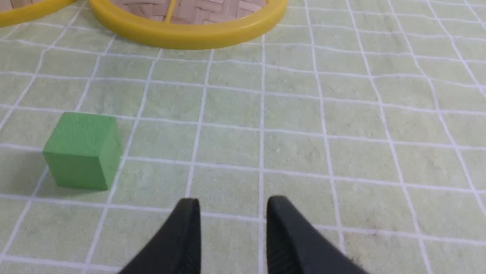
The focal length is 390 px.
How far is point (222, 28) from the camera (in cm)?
36.9
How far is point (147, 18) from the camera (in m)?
0.373
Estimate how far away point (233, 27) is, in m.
0.371
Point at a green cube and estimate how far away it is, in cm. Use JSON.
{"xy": [83, 149], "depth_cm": 23.2}
